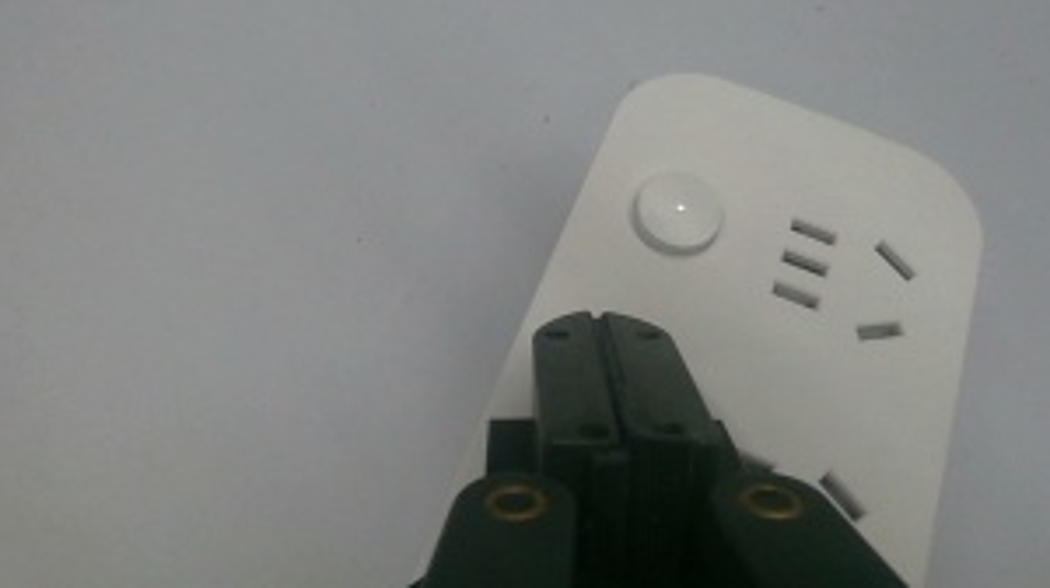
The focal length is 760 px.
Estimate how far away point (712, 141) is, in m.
0.133
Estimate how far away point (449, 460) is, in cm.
14.2
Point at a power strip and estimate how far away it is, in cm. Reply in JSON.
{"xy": [771, 232], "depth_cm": 12.7}
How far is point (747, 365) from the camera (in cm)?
11.8
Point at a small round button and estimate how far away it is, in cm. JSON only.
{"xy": [677, 204], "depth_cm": 12.6}
